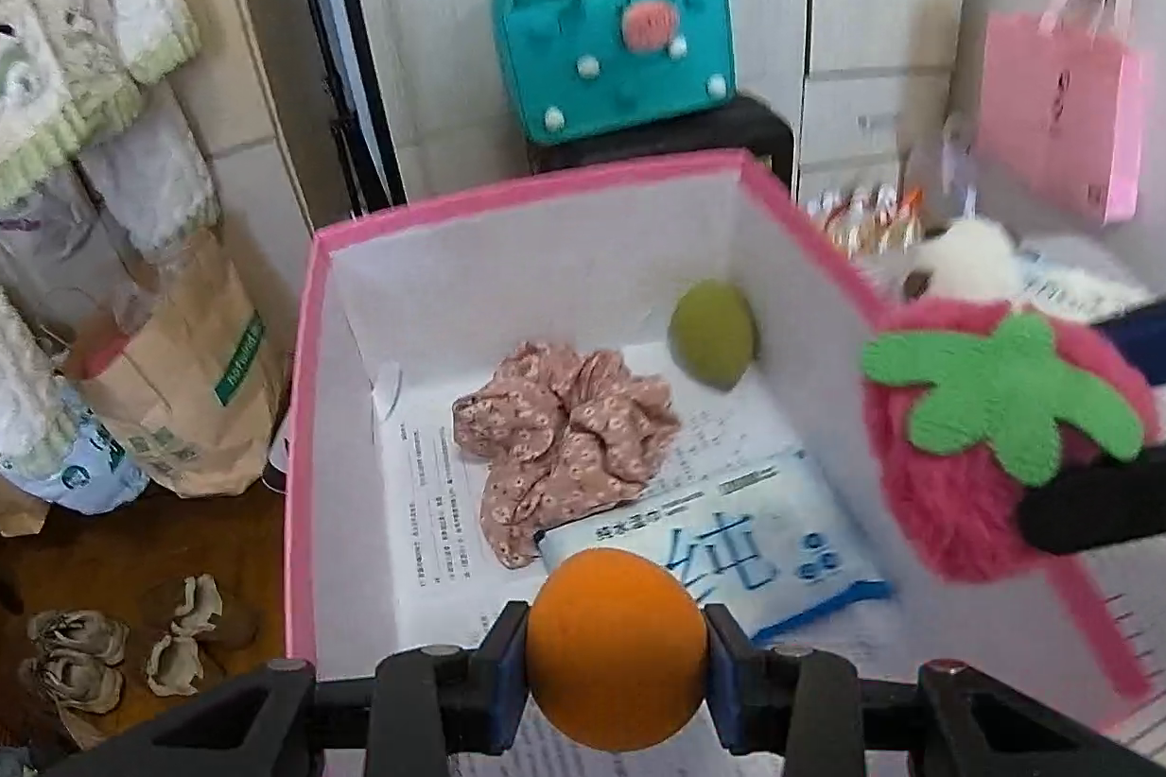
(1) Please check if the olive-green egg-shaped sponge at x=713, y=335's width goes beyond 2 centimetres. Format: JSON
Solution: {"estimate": true}
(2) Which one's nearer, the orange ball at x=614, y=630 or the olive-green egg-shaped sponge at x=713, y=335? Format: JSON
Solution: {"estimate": "orange ball"}
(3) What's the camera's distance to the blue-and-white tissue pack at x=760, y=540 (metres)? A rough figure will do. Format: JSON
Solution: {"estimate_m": 0.28}
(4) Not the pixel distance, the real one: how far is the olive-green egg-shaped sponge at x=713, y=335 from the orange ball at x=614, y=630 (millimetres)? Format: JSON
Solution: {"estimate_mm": 240}
